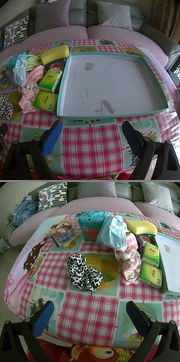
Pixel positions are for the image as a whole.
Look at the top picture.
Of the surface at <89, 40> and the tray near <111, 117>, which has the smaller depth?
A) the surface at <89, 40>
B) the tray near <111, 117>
B) the tray near <111, 117>
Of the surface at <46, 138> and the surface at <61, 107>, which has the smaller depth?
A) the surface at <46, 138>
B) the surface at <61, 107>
A) the surface at <46, 138>
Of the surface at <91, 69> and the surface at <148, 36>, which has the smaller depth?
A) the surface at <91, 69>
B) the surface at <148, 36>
A) the surface at <91, 69>
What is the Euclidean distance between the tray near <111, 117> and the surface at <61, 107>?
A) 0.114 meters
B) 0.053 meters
A) 0.114 meters
